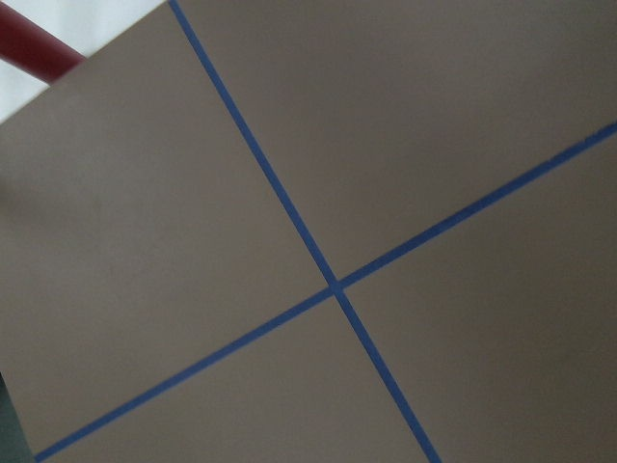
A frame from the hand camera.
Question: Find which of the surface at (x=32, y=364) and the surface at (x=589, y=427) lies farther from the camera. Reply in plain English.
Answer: The surface at (x=32, y=364), it's more distant.

